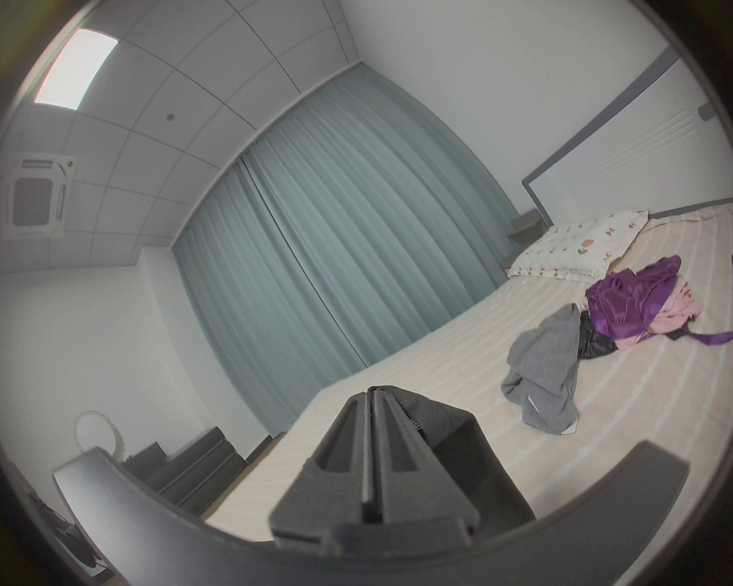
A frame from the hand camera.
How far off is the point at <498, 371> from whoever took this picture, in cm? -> 47 cm
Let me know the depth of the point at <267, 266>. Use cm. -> 168 cm
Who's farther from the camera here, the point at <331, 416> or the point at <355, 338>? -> the point at <355, 338>
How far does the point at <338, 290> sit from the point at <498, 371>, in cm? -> 127 cm
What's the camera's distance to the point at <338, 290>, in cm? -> 156 cm
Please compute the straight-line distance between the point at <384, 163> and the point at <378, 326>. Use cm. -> 130 cm
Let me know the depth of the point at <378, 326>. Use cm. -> 152 cm
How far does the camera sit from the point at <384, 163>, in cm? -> 140 cm
